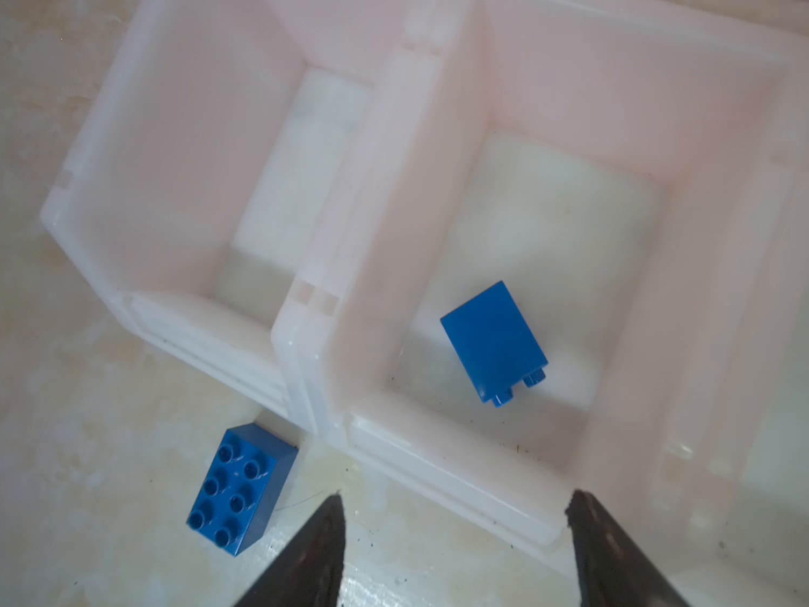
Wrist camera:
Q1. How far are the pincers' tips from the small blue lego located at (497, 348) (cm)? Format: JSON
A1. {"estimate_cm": 6.9}

